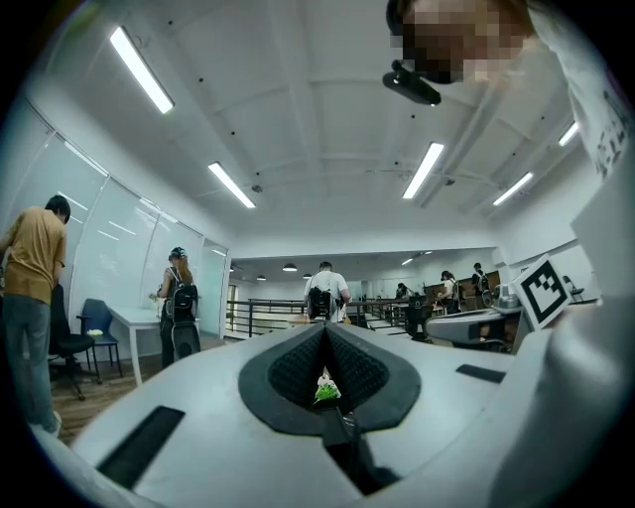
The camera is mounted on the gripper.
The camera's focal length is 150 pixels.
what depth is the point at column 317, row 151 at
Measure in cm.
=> Roughly 250.3 centimetres.
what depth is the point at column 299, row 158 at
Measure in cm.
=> Roughly 265.3 centimetres.
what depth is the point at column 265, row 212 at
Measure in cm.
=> Roughly 392.8 centimetres.
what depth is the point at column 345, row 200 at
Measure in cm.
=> Roughly 376.8 centimetres.
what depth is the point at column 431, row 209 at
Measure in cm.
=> Roughly 347.9 centimetres.
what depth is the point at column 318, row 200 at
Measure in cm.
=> Roughly 379.1 centimetres.
